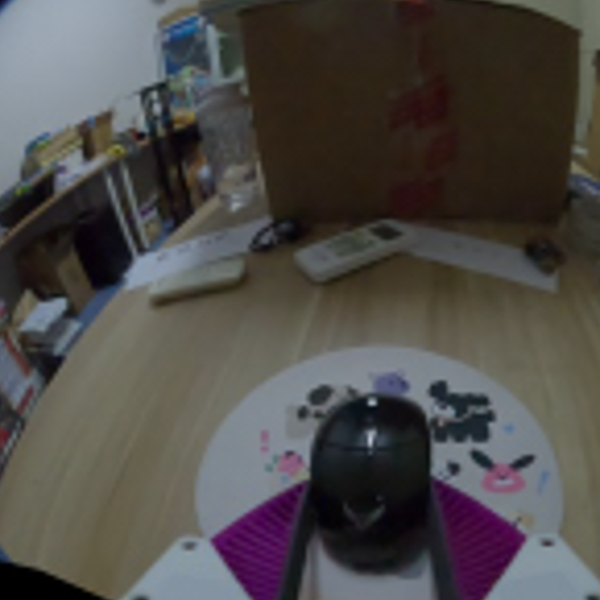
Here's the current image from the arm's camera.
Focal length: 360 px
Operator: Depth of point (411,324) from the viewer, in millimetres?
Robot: 299 mm
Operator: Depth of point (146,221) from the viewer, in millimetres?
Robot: 2481 mm
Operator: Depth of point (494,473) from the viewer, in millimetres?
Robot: 174 mm
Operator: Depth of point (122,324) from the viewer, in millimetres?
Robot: 384 mm
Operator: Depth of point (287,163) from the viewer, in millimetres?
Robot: 443 mm
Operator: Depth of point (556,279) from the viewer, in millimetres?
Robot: 320 mm
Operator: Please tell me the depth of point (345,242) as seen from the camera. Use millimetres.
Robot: 398 mm
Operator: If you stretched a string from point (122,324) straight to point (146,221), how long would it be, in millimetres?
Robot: 2382 mm
